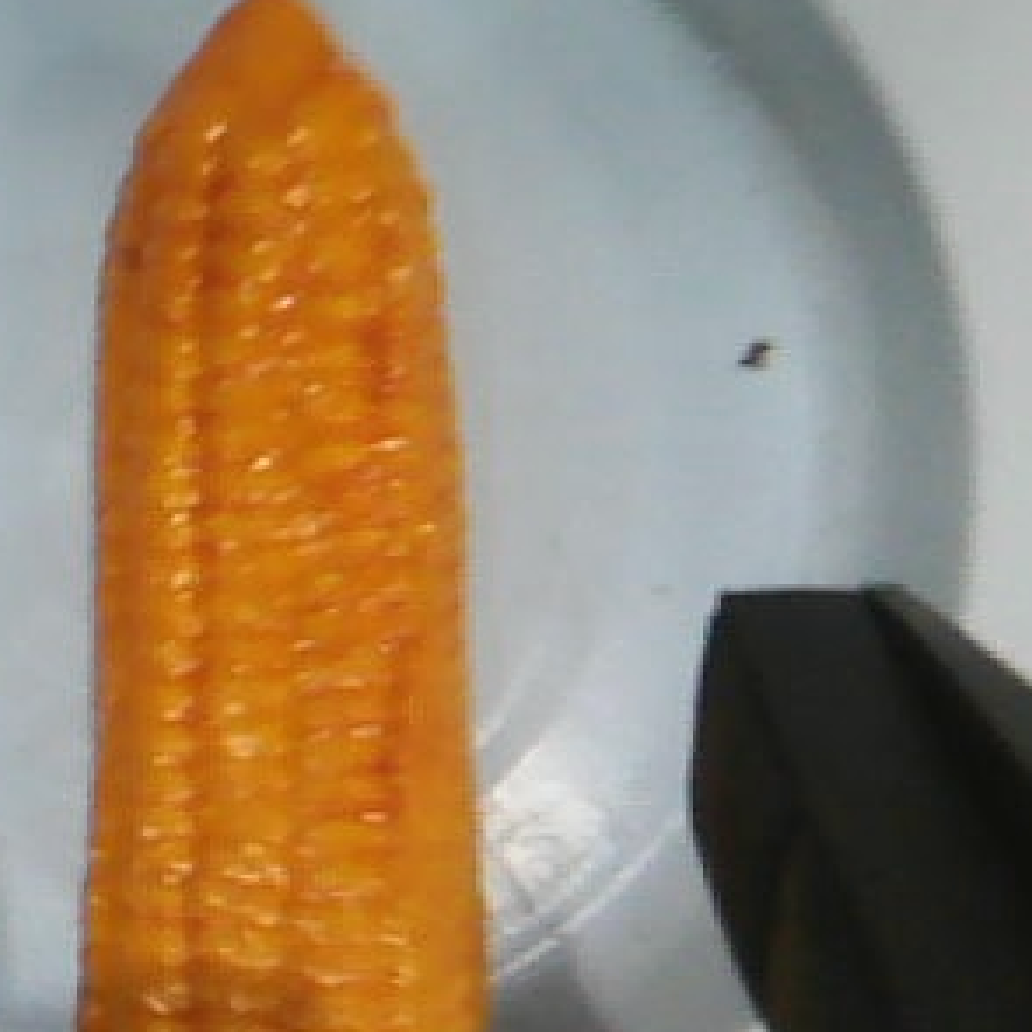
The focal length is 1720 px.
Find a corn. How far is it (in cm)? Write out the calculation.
Pixel: (281, 890)
Endpoints: (99, 566), (460, 566)
Size in the image = 460 - 99 = 361 px
Real size ~ 3.8 cm
Distance from the camera = focal length * real size / size in the image = 1720 * 3.8 / 361 = 18.1 cm
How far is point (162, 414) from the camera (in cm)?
17.7
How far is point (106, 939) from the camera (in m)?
0.180
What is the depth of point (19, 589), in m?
0.219
